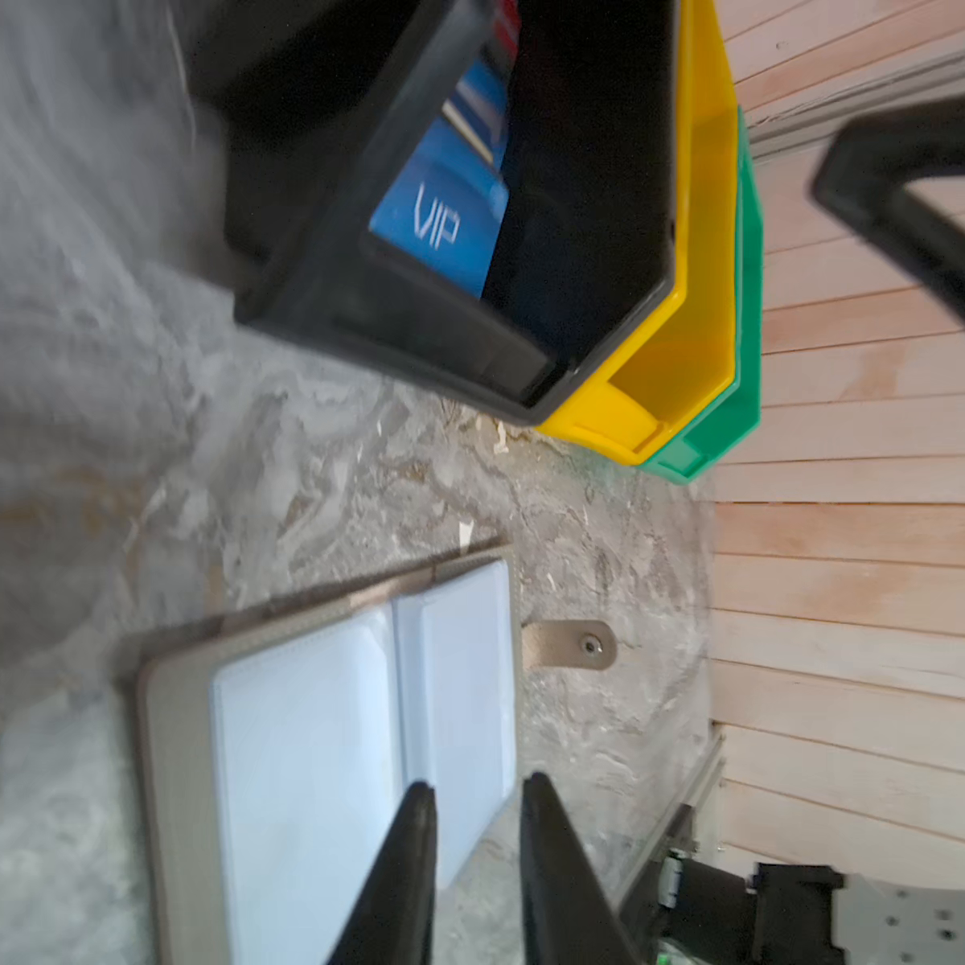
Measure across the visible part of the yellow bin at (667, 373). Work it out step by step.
True size ~ 18.4 cm
Edges: (617, 461), (736, 104)
Apparent size = sqrt((736 - 617)**2 + (461 - 104)**2) = 376 px
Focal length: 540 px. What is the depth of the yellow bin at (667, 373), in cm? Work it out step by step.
Distance = focal length * true size / apparent size = 540 * 18.4 / 376 = 26.4 cm
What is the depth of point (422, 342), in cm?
13.9
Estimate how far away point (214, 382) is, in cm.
13.1
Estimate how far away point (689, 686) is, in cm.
55.6
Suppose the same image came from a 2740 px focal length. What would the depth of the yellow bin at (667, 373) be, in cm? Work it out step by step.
Distance = focal length * true size / apparent size = 2740 * 18.4 / 376 = 134.1 cm
